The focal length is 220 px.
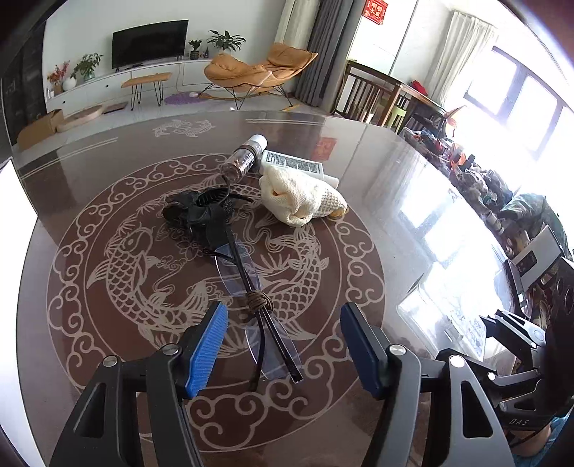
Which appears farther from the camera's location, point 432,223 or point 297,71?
point 297,71

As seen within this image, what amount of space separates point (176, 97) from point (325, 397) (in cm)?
253.0

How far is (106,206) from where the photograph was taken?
0.628 feet

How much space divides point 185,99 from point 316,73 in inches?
56.22

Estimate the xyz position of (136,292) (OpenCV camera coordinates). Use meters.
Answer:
(-0.119, 0.036, 0.150)

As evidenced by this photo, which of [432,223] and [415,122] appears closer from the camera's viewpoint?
[432,223]

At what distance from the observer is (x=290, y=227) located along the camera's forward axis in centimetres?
22.9

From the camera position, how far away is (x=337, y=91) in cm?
188.1

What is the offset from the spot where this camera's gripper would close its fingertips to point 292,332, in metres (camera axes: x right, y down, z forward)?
(0.010, 0.031, 0.033)

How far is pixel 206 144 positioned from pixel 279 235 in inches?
7.82

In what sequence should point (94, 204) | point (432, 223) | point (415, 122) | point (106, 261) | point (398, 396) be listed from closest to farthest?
1. point (398, 396)
2. point (106, 261)
3. point (94, 204)
4. point (432, 223)
5. point (415, 122)

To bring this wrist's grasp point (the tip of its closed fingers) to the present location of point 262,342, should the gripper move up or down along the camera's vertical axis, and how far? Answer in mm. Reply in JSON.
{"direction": "down", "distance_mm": 35}

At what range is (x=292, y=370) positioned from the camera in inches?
5.64

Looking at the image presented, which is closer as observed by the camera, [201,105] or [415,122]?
[201,105]

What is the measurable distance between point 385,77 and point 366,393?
2202 mm

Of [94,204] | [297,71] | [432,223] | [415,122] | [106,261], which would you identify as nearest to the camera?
[106,261]

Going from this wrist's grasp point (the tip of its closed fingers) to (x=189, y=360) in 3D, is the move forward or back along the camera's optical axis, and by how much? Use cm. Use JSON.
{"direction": "back", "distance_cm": 6.5}

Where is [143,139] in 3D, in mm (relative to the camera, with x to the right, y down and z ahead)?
(-229, -181, 283)

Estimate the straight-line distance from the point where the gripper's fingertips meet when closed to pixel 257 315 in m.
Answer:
0.042

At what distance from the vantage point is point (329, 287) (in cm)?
19.6

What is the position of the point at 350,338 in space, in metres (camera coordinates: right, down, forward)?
(0.032, 0.042, 0.093)

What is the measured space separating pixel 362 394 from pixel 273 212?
17.9cm

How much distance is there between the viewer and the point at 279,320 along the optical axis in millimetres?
167

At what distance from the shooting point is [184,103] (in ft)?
5.276

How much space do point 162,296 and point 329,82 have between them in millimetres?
2622

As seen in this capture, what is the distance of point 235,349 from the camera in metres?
0.146

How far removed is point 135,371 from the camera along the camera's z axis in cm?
6.0
